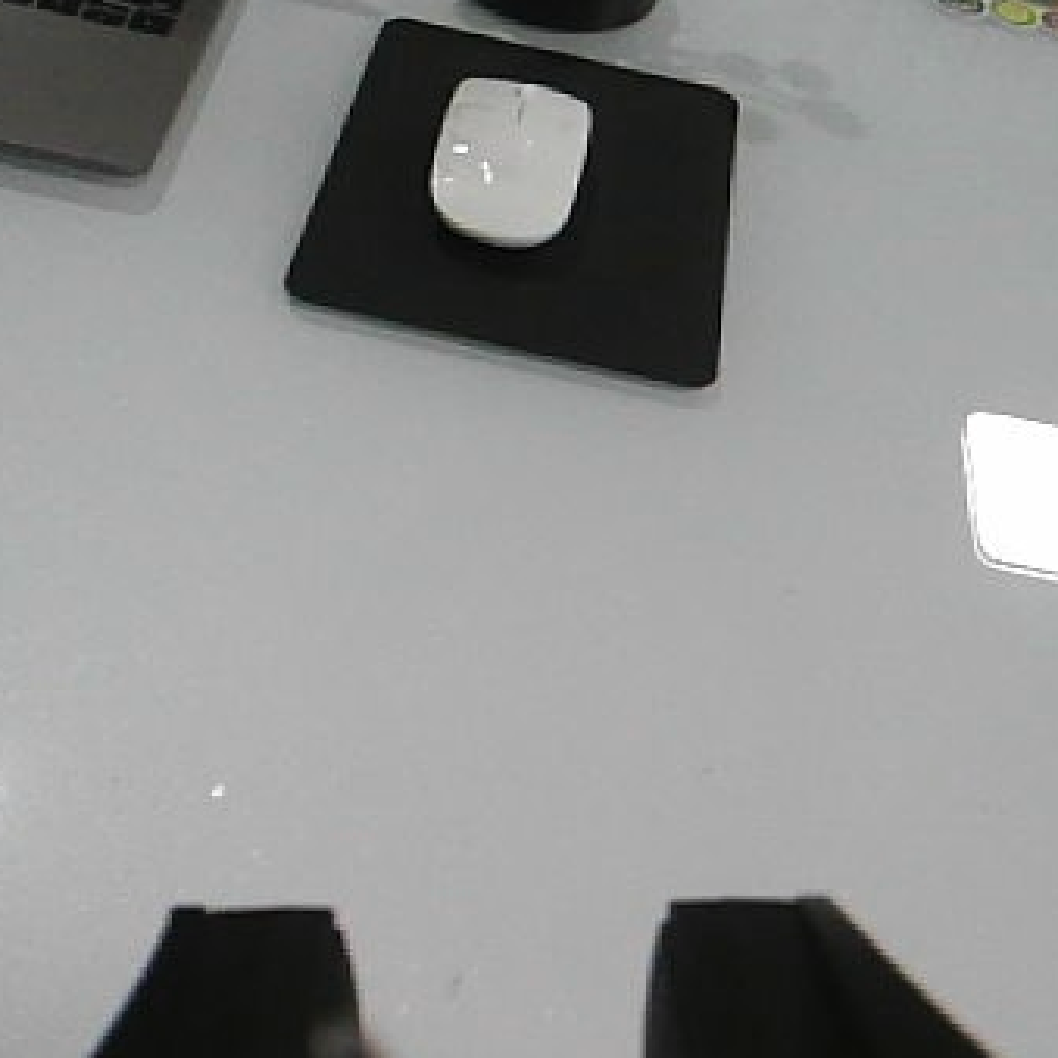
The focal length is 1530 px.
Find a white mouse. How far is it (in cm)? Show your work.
Pixel: (516, 138)
Opposite edges: (435, 149), (579, 177)
Size in pixels = sqrt((579 - 435)**2 + (177 - 149)**2) = 147 px
Physical size ~ 5.8 cm
Distance = focal length * physical size / size in pixels = 1530 * 5.8 / 147 = 60.4 cm
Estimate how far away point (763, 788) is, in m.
0.457
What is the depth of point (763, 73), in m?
0.722
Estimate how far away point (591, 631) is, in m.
0.485
